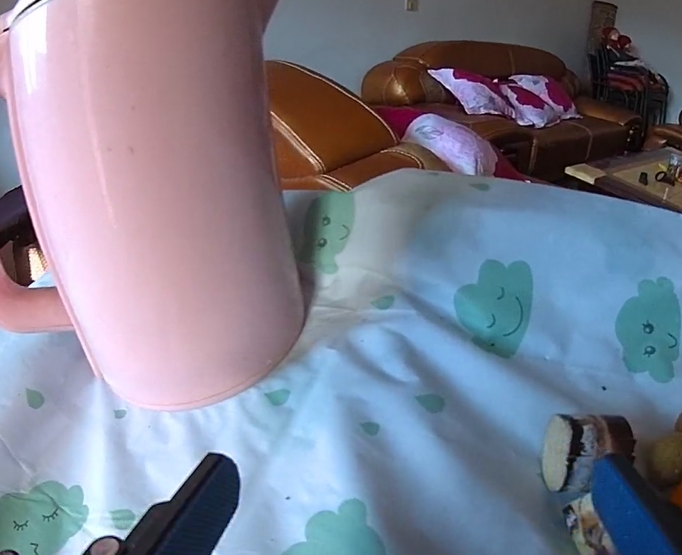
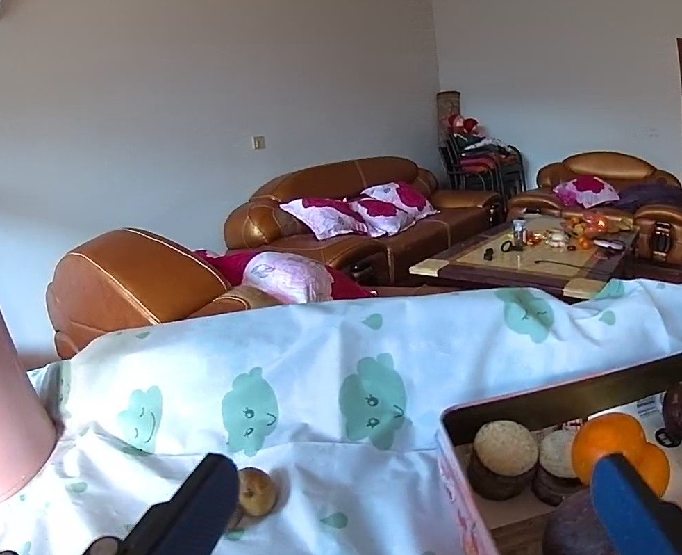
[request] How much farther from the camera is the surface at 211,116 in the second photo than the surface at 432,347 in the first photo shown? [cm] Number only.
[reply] 231.1
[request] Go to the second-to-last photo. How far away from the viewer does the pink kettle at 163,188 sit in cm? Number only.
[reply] 16.0
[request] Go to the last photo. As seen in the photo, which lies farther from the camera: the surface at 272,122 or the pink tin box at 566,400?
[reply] surface at 272,122
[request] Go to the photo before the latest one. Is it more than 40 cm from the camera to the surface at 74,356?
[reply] no
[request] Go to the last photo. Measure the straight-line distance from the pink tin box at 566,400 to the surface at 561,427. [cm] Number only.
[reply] 2.0
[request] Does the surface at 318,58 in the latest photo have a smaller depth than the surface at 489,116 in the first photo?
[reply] no
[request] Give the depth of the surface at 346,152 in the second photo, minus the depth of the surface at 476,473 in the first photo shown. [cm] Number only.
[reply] 329.7
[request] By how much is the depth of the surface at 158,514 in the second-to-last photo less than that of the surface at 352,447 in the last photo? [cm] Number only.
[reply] 16.5
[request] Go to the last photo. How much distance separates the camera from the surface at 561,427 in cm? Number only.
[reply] 21.8
